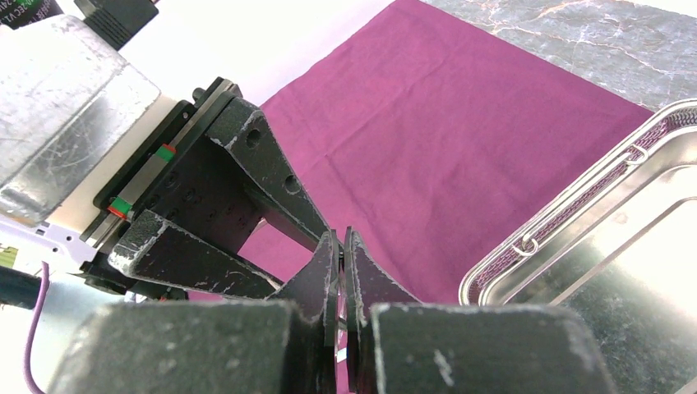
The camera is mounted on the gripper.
What's the distance from the claw tips to the shiny two-compartment steel tray seen at (598, 258)?
Answer:
roughly 27.1 cm
